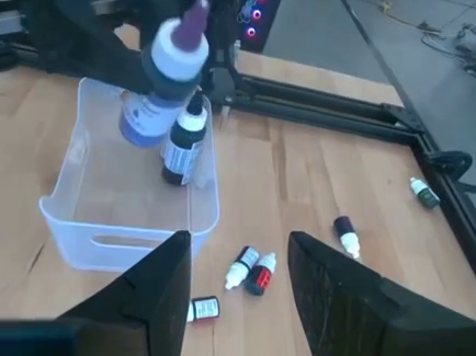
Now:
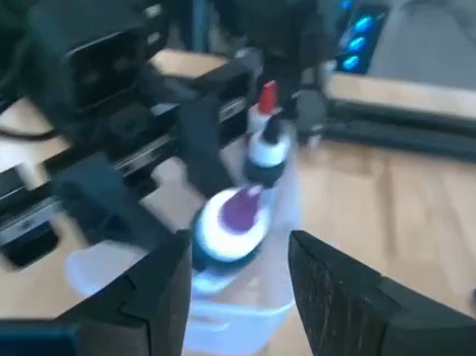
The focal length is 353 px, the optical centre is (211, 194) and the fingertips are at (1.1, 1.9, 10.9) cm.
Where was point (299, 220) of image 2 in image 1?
[216, 175]
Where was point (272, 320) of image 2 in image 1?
[196, 240]
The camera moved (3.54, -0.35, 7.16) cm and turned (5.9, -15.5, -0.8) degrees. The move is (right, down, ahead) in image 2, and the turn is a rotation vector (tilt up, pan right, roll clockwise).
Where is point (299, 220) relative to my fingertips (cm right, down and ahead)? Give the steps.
In image 1: (216, 175)
Lens distortion: small
Corrected for the turn = (216, 175) rotated by (-5.9, 15.5, 0.8) degrees = (314, 212)
Parallax in x = 314 - 299 = 15 px
Pixels from centre = 314 - 211 = 103 px
Depth = (focal length * move right - pixels from centre * move ahead) / parallax = (353 * 3.54 - 103 * 7.16) / 15 = (1249.62 - 737.48) / 15 = 512.14 / 15 = 34.1 cm
Right of the camera = (x - centre x) * depth / focal length = (299 - 211) * 34.1 / 353 = 8.5 cm
Down from the camera = (y - centre y) * depth / focal length = (220 - 194) * 34.1 / 353 = 2.5 cm
From the fingertips = (right, down, depth) - fingertips = (8.5, 2.5, 34.1) - (1.1, 1.9, 10.9) = (7.4, 0.6, 23.2) cm
Between the fingers? no
